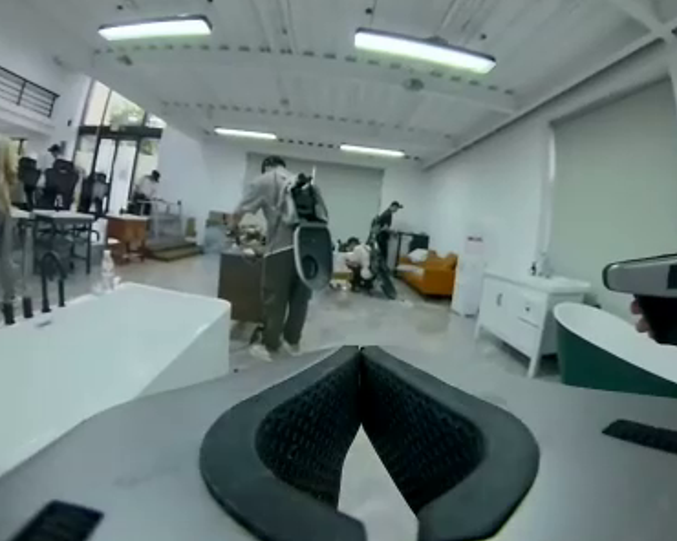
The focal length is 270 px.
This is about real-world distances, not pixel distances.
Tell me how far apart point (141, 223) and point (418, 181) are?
210.32 inches

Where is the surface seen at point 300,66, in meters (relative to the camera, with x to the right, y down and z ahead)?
(-0.439, -2.194, 2.477)

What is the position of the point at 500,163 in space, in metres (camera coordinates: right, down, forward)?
(2.345, -1.468, 3.401)

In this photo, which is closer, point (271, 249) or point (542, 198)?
point (271, 249)

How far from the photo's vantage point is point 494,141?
351.1 cm

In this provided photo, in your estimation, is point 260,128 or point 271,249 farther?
point 260,128

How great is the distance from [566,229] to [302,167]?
4631mm

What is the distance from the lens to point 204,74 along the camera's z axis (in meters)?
2.960

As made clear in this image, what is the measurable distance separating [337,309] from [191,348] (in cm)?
263.5

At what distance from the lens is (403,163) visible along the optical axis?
532.5 cm

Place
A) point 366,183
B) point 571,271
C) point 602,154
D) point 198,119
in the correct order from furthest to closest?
point 366,183 > point 198,119 > point 571,271 > point 602,154

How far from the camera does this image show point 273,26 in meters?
1.971

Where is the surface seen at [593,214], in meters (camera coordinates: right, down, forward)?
(2.475, -0.423, 2.051)

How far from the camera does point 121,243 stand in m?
3.892

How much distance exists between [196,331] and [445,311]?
3513 millimetres

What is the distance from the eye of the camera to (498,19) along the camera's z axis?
4.770ft

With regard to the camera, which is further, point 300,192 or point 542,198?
point 542,198

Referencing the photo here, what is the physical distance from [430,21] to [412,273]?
3985mm

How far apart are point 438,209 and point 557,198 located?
9.777 ft

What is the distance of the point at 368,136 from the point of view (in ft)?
14.921

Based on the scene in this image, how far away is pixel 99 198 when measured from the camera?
382.4 centimetres

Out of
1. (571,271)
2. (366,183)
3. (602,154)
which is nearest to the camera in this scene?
(602,154)

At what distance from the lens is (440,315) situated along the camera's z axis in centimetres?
376.1
